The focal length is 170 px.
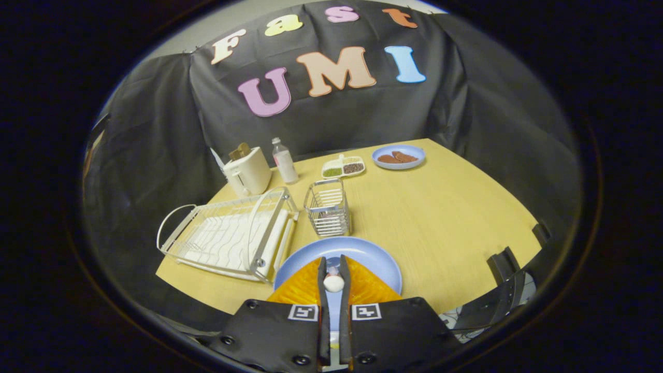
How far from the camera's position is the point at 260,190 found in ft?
1.94

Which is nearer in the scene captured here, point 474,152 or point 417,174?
point 417,174

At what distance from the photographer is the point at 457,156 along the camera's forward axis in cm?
52.6

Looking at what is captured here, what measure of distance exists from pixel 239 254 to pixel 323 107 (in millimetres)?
772

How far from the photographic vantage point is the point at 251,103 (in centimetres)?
70.6

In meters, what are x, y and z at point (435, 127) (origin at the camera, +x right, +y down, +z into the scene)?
(0.530, -0.397, 0.716)

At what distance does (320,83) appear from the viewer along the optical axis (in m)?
0.65

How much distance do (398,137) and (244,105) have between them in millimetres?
851

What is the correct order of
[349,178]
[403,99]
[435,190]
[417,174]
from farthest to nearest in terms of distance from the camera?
1. [403,99]
2. [349,178]
3. [417,174]
4. [435,190]

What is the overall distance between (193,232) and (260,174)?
372mm

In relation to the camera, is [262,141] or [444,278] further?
[262,141]

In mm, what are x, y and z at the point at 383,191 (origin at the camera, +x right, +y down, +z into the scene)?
(132, -6, 451)

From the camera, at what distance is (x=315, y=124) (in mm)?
777

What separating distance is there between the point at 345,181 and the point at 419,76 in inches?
28.84

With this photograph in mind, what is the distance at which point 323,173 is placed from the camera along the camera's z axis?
597 millimetres

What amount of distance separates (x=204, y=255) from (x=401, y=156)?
73.7 cm

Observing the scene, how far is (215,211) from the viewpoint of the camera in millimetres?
549

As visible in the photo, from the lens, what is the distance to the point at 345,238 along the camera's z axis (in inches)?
12.23

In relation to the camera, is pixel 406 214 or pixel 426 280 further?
pixel 406 214

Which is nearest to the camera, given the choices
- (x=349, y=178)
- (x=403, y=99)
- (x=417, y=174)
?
(x=417, y=174)

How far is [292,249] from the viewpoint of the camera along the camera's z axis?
13.41 inches

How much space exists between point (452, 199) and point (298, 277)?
15.94 inches

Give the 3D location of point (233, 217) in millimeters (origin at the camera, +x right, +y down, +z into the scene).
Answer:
(-327, 89, 476)
